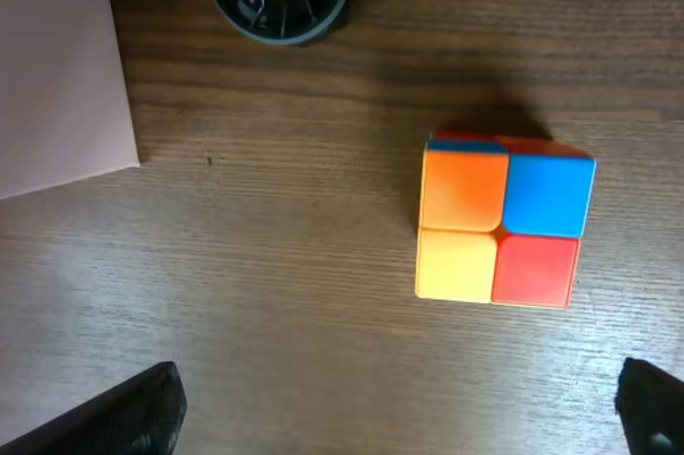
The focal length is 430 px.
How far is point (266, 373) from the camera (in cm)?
22.1
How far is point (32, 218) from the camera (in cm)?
20.9
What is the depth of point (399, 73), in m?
0.170
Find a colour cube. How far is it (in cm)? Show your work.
Pixel: (506, 183)
Endpoints: (420, 213), (584, 228)
Size in pixels = √((584 − 420)² + (228 − 213)²) = 165 px
True size ≈ 5.0 cm
Depth = focal length × true size / size in pixels = 430 × 5.0 / 165 = 13.0 cm
